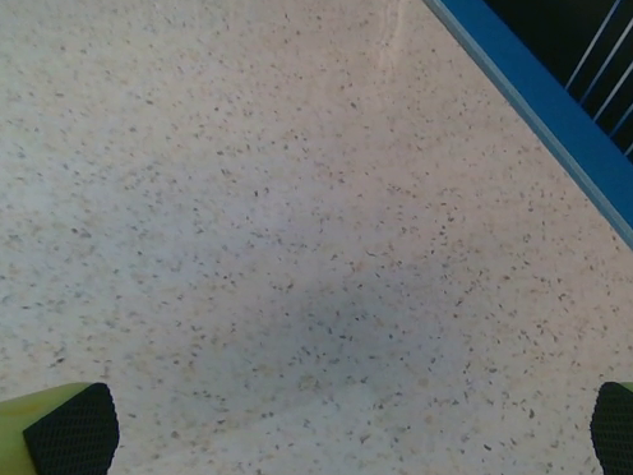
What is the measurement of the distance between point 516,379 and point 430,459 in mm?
59

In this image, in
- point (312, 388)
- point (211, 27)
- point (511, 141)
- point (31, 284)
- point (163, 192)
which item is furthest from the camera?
point (211, 27)

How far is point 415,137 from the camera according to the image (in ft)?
1.09

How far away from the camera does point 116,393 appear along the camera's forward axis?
9.04 inches

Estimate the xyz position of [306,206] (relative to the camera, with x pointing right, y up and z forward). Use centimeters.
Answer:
(-0.5, 1.9, 29.4)

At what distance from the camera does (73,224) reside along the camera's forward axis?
27.9 centimetres

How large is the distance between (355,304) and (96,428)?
17.9 cm

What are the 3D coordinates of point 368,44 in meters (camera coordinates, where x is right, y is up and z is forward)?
(0.041, 0.152, 0.387)

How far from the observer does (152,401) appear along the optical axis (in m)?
0.23

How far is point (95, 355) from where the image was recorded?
0.24 metres

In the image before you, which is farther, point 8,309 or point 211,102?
point 211,102

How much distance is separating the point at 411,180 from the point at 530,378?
133mm

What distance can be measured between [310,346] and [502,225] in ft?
0.45

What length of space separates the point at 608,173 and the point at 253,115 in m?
0.25

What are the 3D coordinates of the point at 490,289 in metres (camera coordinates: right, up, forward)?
(0.096, -0.028, 0.269)

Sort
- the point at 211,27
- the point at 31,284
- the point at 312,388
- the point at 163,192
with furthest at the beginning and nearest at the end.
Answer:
1. the point at 211,27
2. the point at 163,192
3. the point at 31,284
4. the point at 312,388

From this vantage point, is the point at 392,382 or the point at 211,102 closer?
the point at 392,382

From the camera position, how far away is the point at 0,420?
3.09 inches

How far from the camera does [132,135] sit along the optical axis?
12.50 inches

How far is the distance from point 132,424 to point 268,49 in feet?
0.90

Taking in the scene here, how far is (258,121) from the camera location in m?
0.33

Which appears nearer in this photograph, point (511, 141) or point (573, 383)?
point (573, 383)

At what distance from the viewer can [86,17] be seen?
383 millimetres
